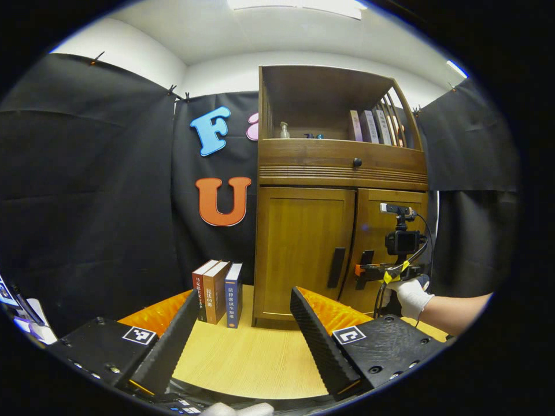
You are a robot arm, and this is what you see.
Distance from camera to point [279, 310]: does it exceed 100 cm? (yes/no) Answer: No.
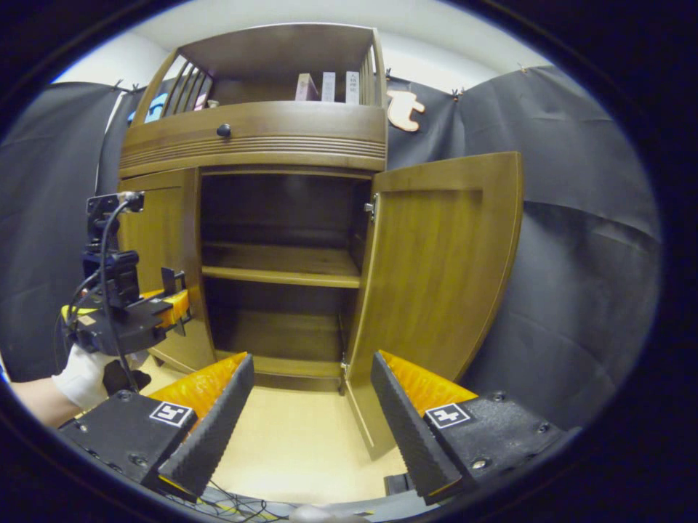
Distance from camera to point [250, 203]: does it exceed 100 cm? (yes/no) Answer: No.
